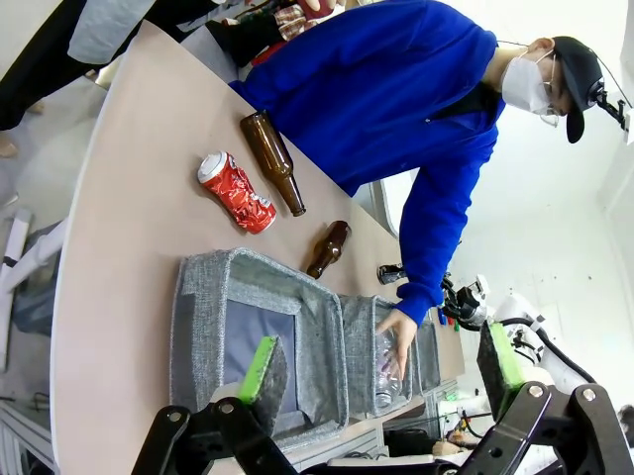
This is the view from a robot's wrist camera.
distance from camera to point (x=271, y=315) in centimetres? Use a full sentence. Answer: The camera is separated from point (x=271, y=315) by 52.0 centimetres.
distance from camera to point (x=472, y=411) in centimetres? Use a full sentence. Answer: The camera is separated from point (x=472, y=411) by 191.6 centimetres.
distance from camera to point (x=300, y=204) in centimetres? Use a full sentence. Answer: The camera is separated from point (x=300, y=204) by 62.4 centimetres.
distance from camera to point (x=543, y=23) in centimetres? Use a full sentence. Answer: The camera is separated from point (x=543, y=23) by 207.4 centimetres.
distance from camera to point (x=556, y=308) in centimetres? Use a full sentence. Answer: The camera is separated from point (x=556, y=308) by 288.0 centimetres.
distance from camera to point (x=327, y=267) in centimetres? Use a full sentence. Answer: The camera is separated from point (x=327, y=267) by 73.4 centimetres.
